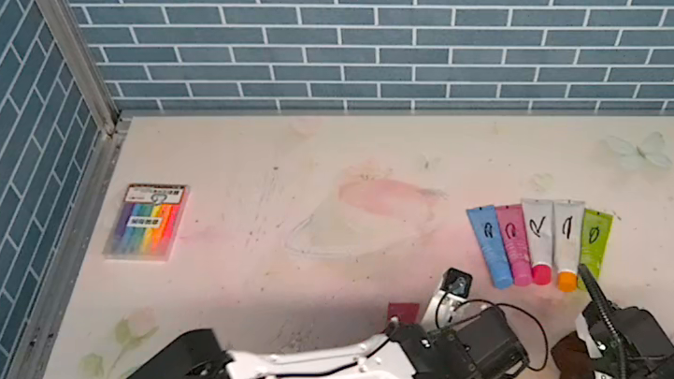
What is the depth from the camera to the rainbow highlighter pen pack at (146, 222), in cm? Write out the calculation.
Actual size ≈ 12.5 cm
Opposite edges: (136, 260), (155, 183)
Size in pixels = √((155 − 136)² + (260 − 183)²) = 79 px
Focal length ≈ 690 px
Distance = focal length × actual size ÷ size in pixels = 690 × 12.5 ÷ 79 = 109.2 cm
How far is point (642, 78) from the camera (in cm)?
122.4
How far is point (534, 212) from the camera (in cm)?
108.4
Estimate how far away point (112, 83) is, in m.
1.227
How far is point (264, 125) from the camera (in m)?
1.227
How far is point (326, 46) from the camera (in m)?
1.154
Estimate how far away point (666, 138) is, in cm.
122.4
